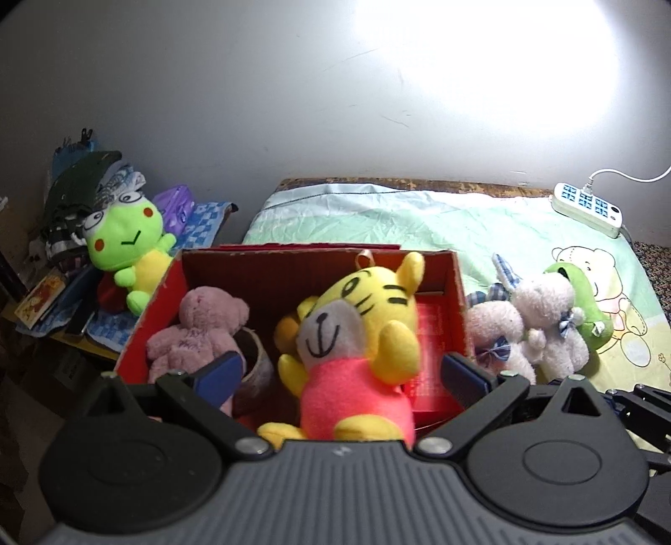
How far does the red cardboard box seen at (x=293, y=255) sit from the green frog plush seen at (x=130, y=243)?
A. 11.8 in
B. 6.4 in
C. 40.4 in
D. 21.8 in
A
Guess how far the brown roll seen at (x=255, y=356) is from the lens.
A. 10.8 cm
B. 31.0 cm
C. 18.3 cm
B
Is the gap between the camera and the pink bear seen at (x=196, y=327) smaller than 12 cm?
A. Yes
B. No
B
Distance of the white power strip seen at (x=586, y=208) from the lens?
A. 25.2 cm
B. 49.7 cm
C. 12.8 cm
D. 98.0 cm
B
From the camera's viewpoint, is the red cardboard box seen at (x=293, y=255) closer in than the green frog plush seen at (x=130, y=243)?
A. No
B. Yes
B
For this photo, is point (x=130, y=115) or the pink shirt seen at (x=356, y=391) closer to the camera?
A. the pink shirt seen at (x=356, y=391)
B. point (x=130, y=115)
A
